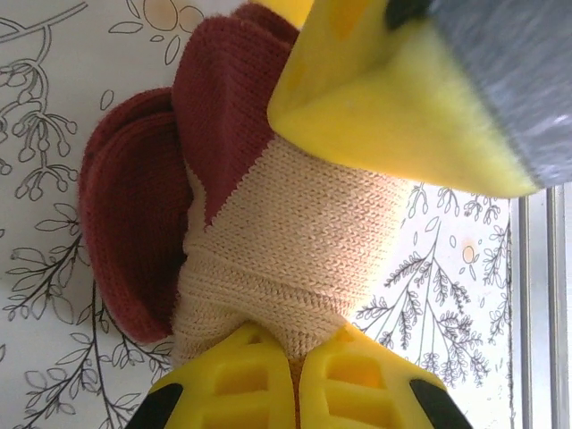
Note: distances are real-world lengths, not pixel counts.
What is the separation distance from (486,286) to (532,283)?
0.143 feet

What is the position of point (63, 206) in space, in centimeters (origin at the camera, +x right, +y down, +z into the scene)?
(-6.5, -0.3, 10.0)

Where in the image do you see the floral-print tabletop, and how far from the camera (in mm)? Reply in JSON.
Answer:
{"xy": [54, 88], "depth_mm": 100}

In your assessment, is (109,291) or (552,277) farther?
(552,277)

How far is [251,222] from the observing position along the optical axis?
7.3cm

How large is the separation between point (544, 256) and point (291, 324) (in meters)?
0.21

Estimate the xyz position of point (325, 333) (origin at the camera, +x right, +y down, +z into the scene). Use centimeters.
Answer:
(0.8, 2.6, 7.6)

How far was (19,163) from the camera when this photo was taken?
95 mm

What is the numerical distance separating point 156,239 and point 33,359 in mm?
47

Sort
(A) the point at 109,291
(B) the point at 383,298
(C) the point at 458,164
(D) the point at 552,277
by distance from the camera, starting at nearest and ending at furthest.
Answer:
(C) the point at 458,164 < (A) the point at 109,291 < (B) the point at 383,298 < (D) the point at 552,277

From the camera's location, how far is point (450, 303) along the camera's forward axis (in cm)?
17.2

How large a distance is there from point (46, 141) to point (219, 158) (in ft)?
0.19

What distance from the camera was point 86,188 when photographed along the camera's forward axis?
87 mm

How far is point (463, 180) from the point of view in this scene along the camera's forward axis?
4.7 centimetres

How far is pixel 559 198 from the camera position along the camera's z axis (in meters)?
0.22

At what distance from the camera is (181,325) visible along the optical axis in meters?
0.09

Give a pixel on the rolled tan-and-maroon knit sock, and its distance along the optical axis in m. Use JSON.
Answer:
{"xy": [286, 232], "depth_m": 0.071}

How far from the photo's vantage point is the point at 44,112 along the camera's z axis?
3.87 inches

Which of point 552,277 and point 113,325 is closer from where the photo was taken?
point 113,325
